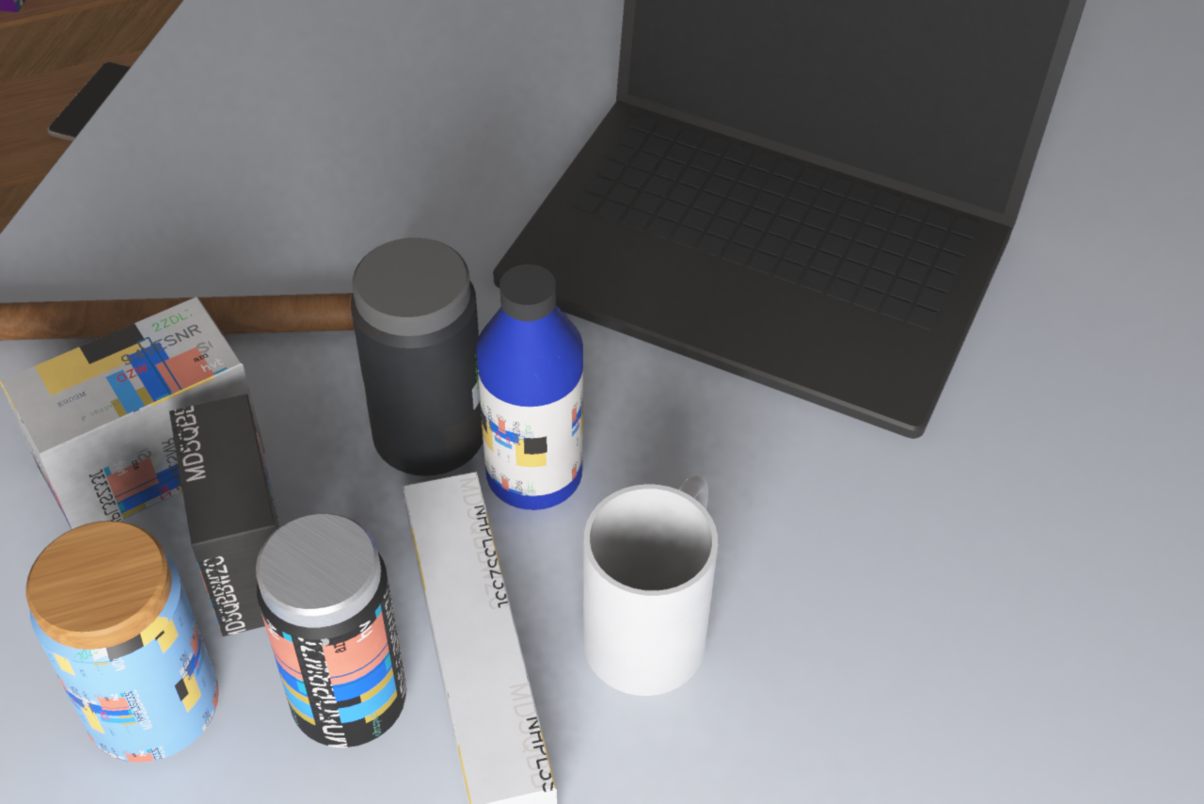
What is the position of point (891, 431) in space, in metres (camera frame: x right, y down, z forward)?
(0.183, 0.019, 0.978)

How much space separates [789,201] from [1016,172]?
0.155 meters

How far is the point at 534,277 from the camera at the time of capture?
0.832m

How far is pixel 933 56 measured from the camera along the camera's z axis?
1.024 metres

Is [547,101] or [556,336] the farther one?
[547,101]

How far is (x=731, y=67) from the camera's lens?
109.9 centimetres

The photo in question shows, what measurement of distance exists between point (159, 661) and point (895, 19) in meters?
0.615

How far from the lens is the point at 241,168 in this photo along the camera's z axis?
112.7cm

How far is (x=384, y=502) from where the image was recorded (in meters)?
0.941

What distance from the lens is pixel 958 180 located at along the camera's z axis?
107.6cm

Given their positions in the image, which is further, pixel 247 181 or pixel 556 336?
pixel 247 181

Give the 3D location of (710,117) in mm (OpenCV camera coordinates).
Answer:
(80, -208, 1134)

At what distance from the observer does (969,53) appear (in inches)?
39.83

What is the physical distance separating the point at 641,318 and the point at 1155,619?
0.367 meters

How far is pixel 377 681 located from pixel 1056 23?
1.905 ft

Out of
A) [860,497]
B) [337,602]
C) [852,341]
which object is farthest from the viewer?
[852,341]

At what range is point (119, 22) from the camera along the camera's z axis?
2.600m
